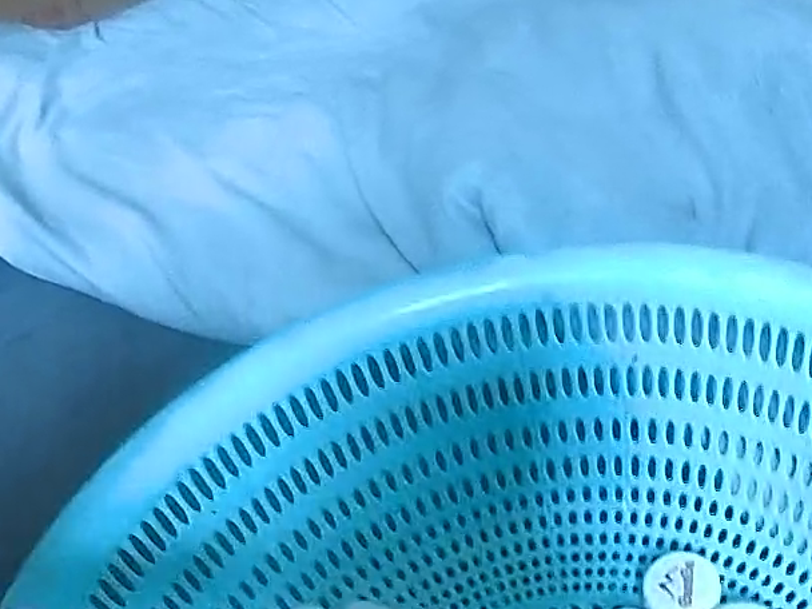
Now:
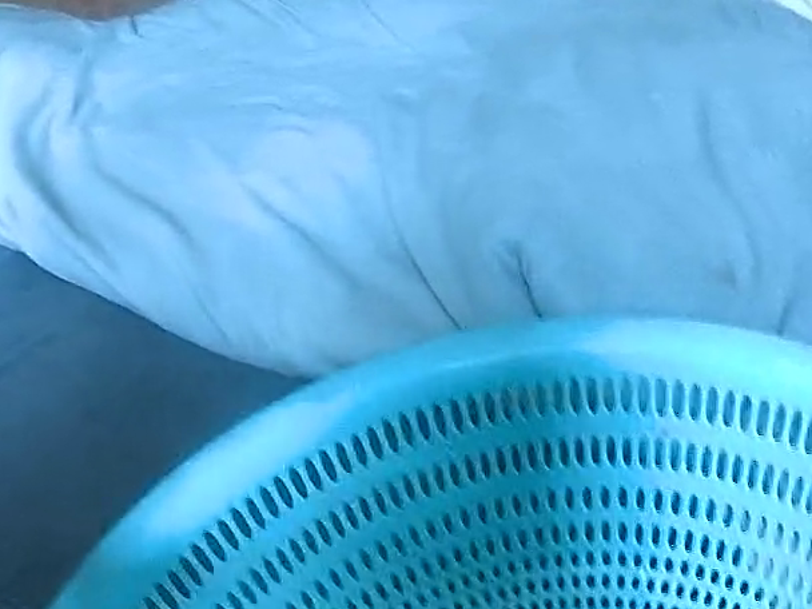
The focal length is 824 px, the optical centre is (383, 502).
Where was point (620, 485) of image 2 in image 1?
[595, 417]
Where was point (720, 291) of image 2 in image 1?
[683, 225]
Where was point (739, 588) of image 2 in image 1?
[724, 513]
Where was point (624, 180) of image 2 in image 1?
[582, 130]
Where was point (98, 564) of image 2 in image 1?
[71, 519]
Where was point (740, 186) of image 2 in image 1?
[698, 127]
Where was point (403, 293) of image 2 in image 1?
[371, 255]
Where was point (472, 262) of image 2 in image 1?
[435, 216]
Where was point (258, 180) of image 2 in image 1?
[224, 166]
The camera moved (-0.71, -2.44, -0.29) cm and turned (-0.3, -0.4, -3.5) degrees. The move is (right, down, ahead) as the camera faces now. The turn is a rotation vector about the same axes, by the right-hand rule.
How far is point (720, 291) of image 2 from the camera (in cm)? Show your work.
In image 1: (683, 225)
Lens distortion: too large to triangulate
Depth by eye: about 35.4 cm
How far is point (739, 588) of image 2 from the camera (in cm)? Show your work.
In image 1: (724, 513)
Lens distortion: too large to triangulate
Depth by eye: about 32.0 cm
